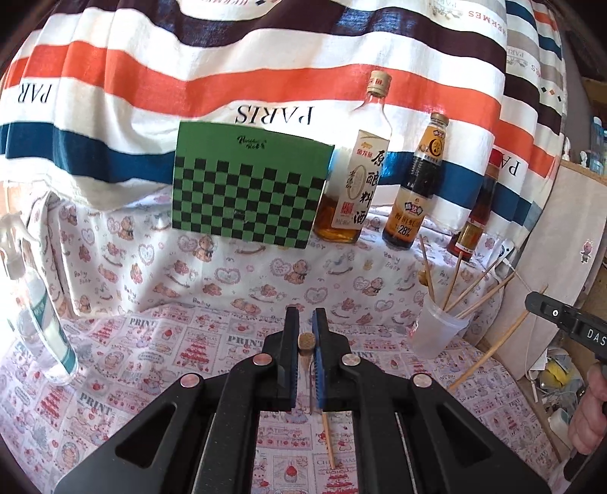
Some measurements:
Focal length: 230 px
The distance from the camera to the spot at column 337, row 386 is 6.7 centimetres.
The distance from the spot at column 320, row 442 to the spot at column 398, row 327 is 28.6 centimetres.
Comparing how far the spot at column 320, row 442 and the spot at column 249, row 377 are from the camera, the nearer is the spot at column 249, row 377.
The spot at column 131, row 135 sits 22.4 centimetres from the camera.
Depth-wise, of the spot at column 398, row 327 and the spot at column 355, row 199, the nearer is the spot at column 355, row 199.
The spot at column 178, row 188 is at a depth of 23.4 centimetres.
